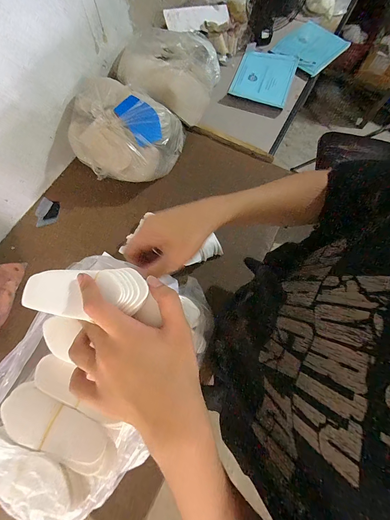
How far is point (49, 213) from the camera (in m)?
0.831
